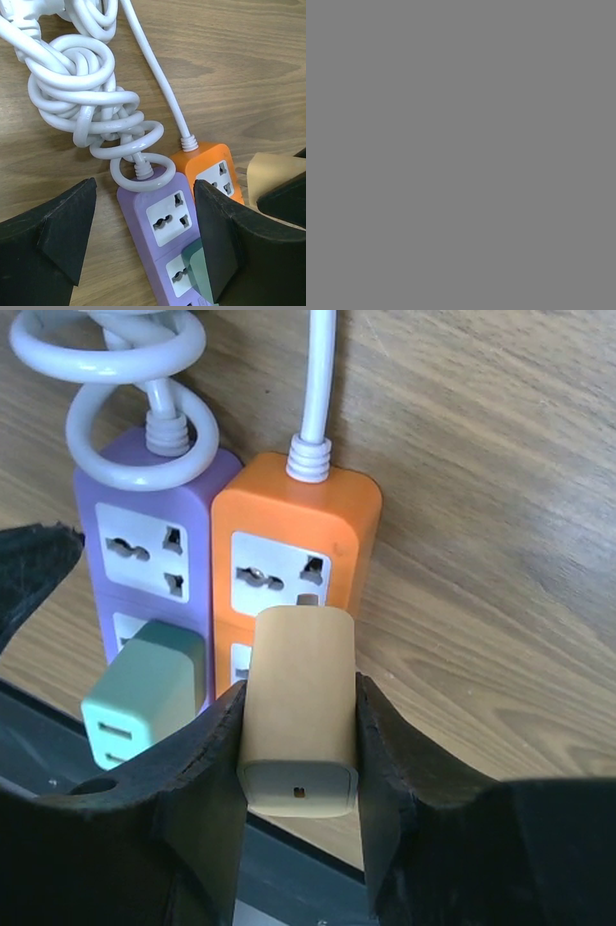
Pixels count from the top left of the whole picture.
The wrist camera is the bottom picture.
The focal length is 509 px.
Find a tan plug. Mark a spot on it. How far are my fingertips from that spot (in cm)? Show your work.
Where the fingertips would meet: pixel (303, 686), depth ≈ 14.9 cm
Tan plug: pixel (297, 695), depth ≈ 12.0 cm
Ahead = object depth − fingertip depth = 12.0 − 14.9 = -2.9 cm
Right of the fingertips ≈ -0.1 cm
Down from the fingertips ≈ -0.2 cm
Straight-line distance = √(ahead² + right² + down²) = √((-2.9)² + (-0.1)² + (-0.2)²) = 2.9 cm
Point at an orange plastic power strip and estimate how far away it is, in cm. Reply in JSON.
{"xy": [301, 547], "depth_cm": 16.0}
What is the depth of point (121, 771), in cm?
8.3
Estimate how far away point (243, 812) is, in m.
0.129
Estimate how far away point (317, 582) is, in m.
0.167
